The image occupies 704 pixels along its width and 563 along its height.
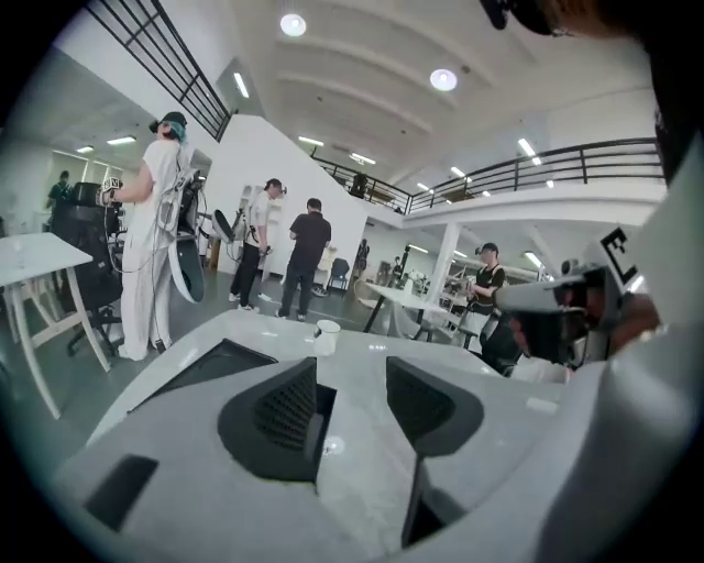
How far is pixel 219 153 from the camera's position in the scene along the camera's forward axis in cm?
390.7

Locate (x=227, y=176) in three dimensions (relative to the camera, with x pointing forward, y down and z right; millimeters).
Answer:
(4156, -3286, -4122)

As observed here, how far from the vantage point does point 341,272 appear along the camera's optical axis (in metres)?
5.762

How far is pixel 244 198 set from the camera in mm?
4404

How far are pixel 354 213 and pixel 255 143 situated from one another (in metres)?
4.238

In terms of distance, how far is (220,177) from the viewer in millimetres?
4110

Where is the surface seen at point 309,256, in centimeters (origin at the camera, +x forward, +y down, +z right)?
(254.8, -32.3, -69.4)

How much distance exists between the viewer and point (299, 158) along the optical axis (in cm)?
472.8

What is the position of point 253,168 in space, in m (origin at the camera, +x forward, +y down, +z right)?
(4.337, -3.503, -3.234)

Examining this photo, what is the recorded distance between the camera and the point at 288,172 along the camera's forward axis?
4.716 metres

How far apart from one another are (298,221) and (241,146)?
15.810 feet

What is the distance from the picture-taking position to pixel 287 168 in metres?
4.683

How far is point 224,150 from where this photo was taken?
3927 mm

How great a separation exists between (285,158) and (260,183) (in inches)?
45.51

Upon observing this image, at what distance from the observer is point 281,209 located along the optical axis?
4838 millimetres
